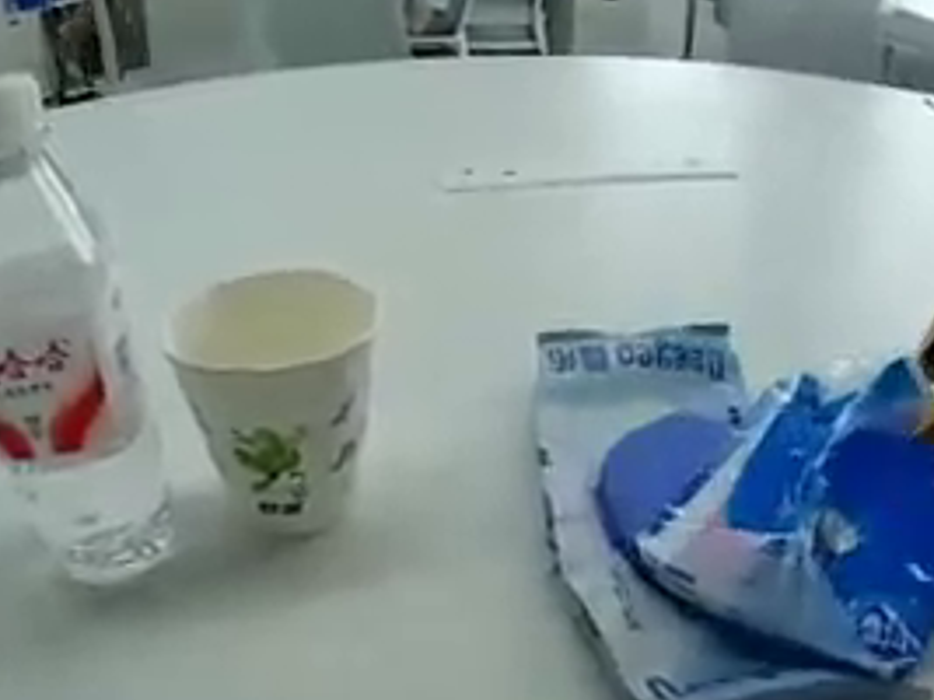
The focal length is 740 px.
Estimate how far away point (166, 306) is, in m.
0.42
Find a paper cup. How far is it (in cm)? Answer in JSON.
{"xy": [232, 330], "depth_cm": 26.5}
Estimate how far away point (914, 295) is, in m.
0.45
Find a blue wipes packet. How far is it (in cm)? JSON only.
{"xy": [823, 540], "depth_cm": 22.3}
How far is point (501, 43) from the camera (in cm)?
301.0
